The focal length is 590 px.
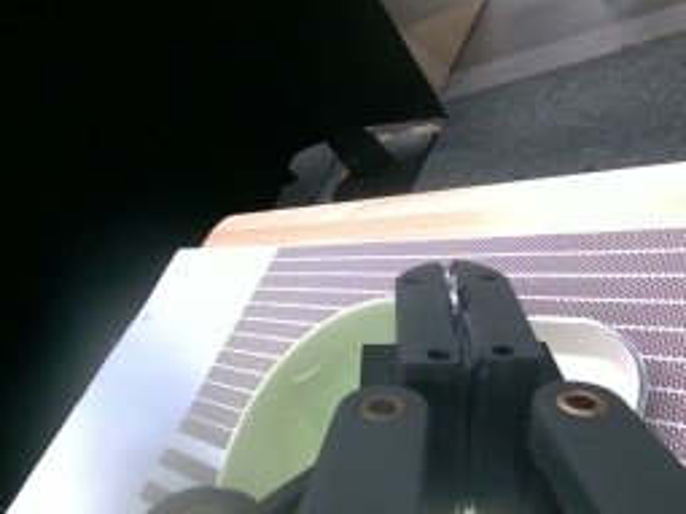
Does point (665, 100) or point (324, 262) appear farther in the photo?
point (665, 100)

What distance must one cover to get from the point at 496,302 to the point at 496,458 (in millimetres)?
25

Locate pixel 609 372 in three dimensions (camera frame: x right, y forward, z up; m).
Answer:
(0.103, 0.216, -0.045)

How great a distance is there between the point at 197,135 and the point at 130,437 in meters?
1.17

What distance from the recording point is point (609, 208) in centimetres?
28.7

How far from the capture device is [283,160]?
1.70 metres

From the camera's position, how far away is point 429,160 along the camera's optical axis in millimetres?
1644

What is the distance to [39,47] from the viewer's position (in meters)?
1.24

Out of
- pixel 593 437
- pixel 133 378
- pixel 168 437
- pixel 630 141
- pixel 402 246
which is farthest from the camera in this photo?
pixel 630 141

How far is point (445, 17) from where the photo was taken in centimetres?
188.1

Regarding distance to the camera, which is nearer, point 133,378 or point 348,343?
point 348,343

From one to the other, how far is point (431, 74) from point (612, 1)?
21.55 inches

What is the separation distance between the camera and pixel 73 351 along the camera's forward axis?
125.3 cm

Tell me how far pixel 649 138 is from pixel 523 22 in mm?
782

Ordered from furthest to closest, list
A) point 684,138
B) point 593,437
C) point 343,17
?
1. point 343,17
2. point 684,138
3. point 593,437

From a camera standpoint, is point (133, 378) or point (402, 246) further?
point (133, 378)

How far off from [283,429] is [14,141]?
1.17 m

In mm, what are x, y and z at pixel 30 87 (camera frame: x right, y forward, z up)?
(-616, 1223, 336)

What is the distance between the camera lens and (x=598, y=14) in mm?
1545

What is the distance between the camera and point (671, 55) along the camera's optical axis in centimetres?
127.1

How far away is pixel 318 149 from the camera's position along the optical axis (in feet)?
6.03

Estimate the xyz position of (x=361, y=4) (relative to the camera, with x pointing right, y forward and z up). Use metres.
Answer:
(0.044, 1.261, 0.539)

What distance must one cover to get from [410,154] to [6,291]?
1.06 meters
